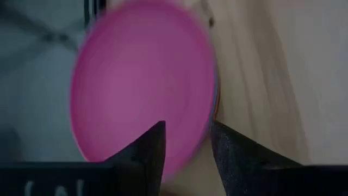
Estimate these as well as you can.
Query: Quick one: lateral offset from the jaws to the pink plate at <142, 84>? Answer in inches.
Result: left: 2 in
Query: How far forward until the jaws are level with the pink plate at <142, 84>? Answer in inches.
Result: 4 in
